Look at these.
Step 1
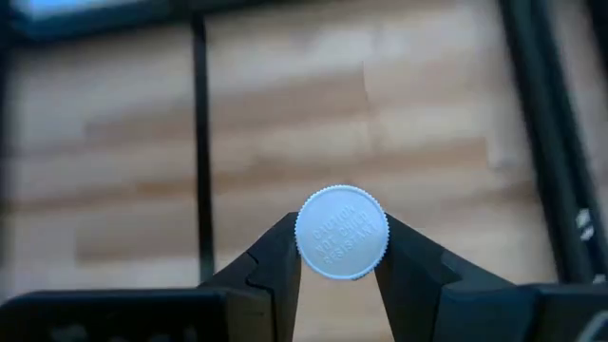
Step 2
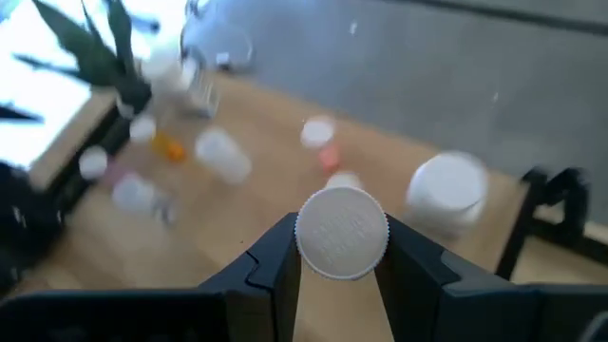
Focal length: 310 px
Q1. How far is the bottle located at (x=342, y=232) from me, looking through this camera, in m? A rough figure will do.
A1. 0.09 meters

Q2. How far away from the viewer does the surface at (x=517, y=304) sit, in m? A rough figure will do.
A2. 0.04 meters

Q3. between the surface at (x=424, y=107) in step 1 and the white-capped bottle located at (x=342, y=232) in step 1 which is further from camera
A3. The surface at (x=424, y=107) in step 1

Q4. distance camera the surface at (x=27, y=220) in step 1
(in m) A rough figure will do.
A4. 0.24 meters

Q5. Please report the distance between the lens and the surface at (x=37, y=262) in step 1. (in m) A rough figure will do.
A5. 0.23 meters

